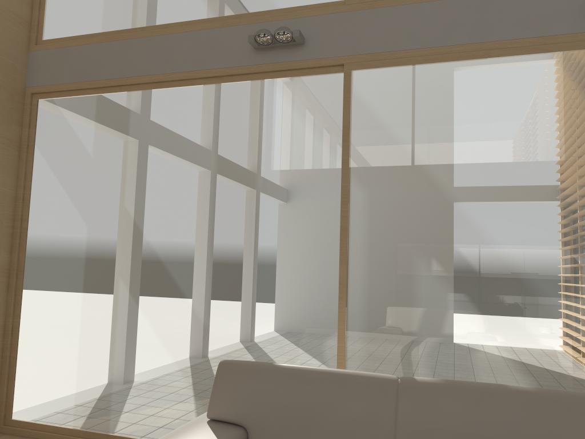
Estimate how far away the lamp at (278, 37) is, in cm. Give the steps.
Endpoints: (247, 39), (302, 34)
True size ≈ 36.8 cm
Size in the image = √((302 - 247)² + (39 - 34)²) = 55 px
Focal length ≈ 510 px
Depth = focal length × true size / size in the image = 510 × 36.8 / 55 = 341.2 cm
